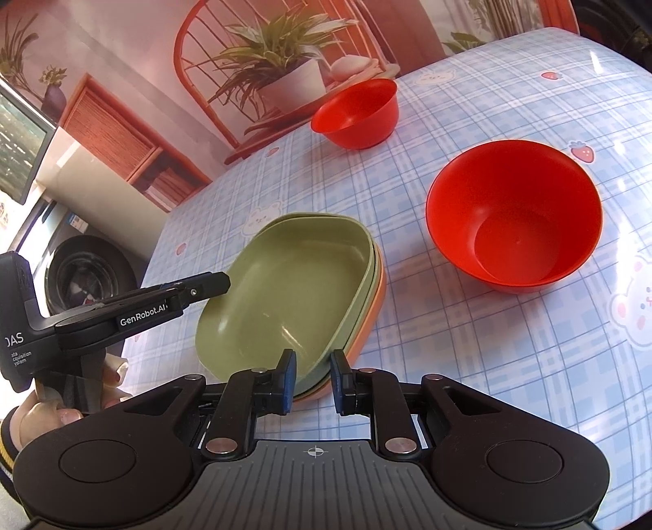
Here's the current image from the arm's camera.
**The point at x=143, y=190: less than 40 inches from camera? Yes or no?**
Yes

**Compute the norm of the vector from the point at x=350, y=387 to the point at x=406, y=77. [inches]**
19.0

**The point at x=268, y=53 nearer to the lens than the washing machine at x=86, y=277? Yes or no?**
Yes

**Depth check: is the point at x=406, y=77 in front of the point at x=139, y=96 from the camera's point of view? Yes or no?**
Yes

